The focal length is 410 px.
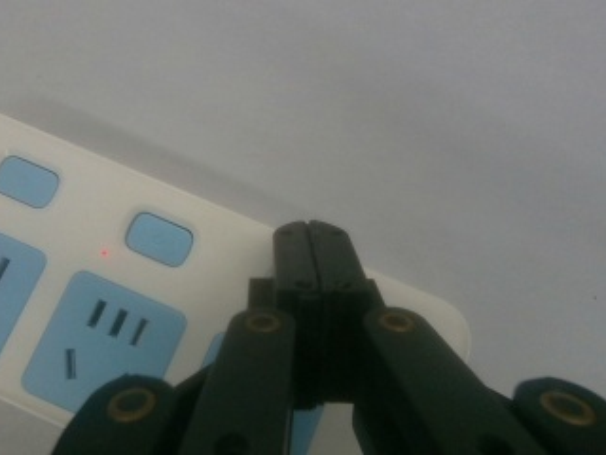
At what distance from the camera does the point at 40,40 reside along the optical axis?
146mm

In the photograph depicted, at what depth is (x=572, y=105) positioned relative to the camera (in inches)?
6.50

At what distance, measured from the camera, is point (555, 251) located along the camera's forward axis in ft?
0.507

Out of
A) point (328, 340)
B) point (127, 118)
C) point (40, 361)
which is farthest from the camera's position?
point (127, 118)

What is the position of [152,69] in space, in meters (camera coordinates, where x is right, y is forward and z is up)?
(-0.056, 0.149, 0.059)

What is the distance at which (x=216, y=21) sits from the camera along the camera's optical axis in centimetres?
15.5

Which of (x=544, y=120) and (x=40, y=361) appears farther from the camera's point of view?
(x=544, y=120)

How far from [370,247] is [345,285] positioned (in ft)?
0.227

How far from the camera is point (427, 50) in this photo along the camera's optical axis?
6.39 inches

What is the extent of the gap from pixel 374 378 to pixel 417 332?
1.0 cm

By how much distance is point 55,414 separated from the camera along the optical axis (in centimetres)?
10.1

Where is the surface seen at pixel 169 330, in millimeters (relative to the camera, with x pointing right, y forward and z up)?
(-36, 107, -28)

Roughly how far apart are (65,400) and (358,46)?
152mm

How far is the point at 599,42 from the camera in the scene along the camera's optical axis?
17.1 cm

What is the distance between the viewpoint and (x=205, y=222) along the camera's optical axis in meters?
0.114

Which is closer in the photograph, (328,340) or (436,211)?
(328,340)

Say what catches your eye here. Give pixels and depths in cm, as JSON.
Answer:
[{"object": "strip", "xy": [12, 285], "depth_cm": 10.4}]
